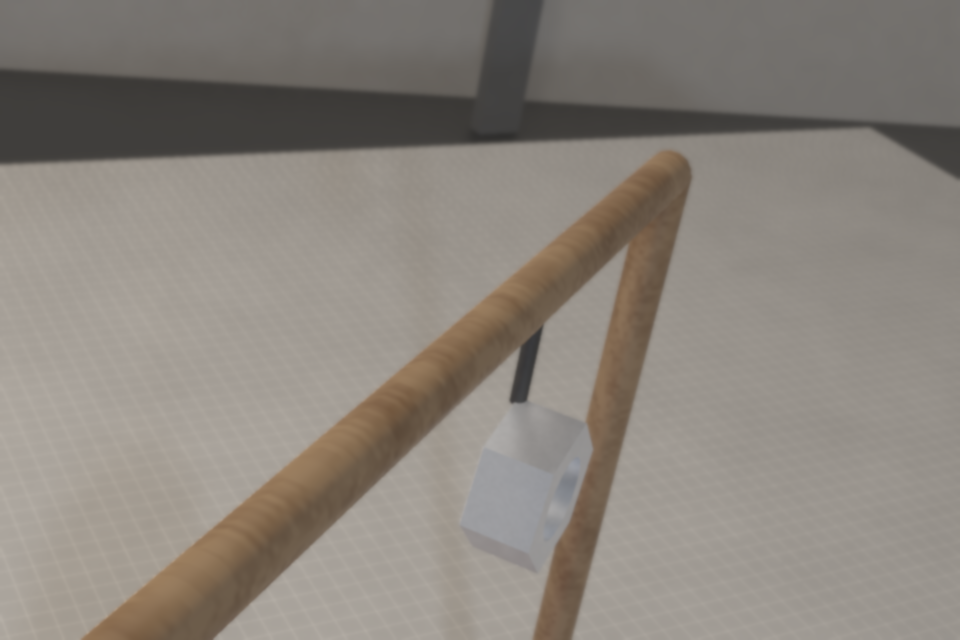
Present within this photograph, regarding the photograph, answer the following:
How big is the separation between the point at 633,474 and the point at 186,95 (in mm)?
2457

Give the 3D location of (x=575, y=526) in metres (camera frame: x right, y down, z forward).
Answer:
(0.023, 0.049, 0.354)

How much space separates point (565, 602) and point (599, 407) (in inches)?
2.19

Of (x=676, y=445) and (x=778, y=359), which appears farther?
(x=778, y=359)

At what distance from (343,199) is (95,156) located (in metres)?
1.91

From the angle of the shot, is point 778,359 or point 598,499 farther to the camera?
point 778,359

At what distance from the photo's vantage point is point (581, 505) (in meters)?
0.35

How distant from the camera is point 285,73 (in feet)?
10.08

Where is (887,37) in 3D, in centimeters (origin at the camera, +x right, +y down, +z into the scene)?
(94.7, -65.6, 345.1)

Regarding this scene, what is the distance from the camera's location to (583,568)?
36.0cm

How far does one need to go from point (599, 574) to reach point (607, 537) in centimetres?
2.5

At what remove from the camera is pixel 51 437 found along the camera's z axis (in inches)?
22.75

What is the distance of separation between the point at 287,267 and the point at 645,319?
432mm

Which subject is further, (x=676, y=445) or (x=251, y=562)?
(x=676, y=445)

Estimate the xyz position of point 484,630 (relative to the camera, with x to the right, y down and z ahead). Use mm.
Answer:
(2, 109, 522)

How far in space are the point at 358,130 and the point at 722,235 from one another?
212.8 cm

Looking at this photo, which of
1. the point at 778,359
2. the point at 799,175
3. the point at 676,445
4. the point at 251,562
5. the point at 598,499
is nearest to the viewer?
the point at 251,562

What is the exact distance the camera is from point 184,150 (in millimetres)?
2704

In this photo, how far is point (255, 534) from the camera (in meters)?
0.18

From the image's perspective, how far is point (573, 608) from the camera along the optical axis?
365 mm

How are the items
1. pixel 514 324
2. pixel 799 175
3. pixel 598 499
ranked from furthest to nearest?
pixel 799 175 > pixel 598 499 > pixel 514 324

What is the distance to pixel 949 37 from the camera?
3.50m

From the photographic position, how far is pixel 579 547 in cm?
35.6
